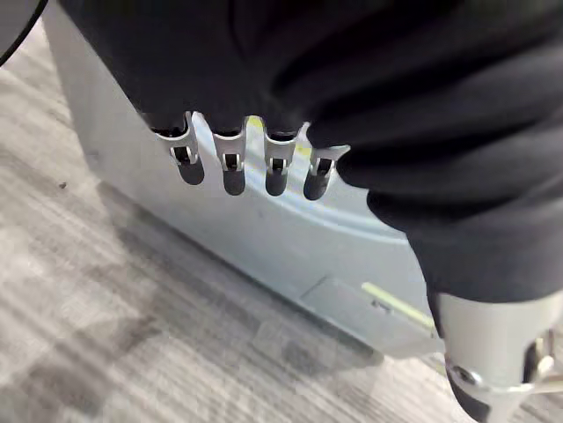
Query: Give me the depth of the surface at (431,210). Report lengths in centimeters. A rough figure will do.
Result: ~7 cm.
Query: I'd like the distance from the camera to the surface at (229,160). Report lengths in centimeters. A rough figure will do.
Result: ~15 cm.
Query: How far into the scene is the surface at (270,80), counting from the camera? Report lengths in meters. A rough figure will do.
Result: ~0.06 m.
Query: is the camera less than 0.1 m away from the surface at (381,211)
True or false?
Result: True.
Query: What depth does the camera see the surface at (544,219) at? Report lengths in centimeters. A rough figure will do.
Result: ~6 cm.
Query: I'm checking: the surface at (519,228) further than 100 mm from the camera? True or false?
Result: False.
